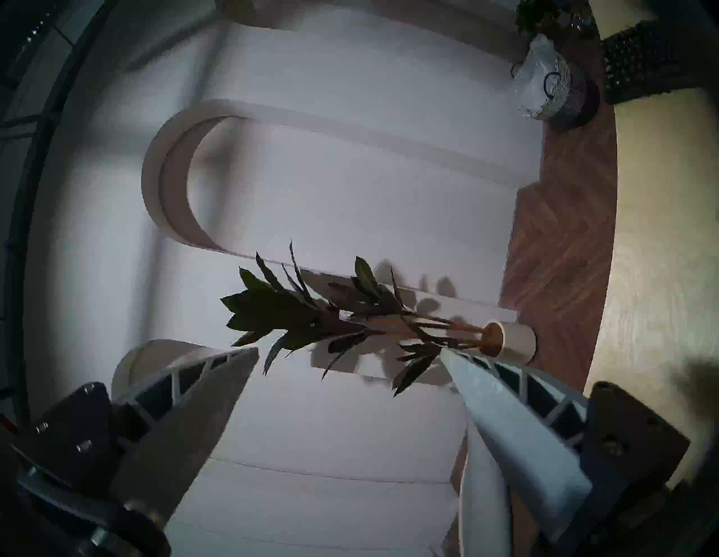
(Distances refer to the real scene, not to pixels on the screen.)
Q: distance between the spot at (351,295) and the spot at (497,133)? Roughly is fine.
Just about 4 ft.
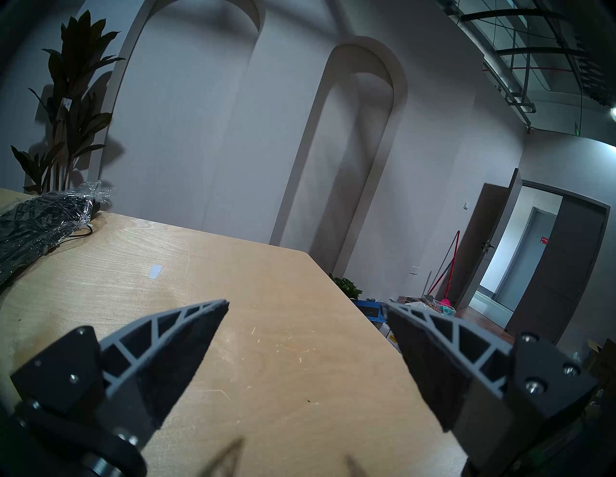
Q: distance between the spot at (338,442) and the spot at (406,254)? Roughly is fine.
Just about 8 ft.
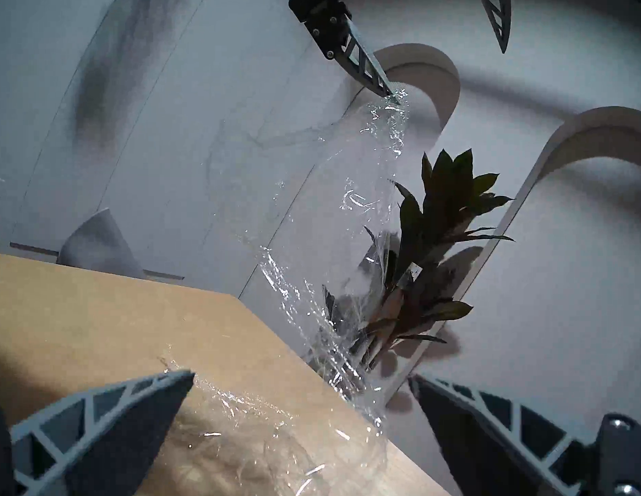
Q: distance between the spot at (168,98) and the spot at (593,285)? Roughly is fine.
Just about 8 ft.
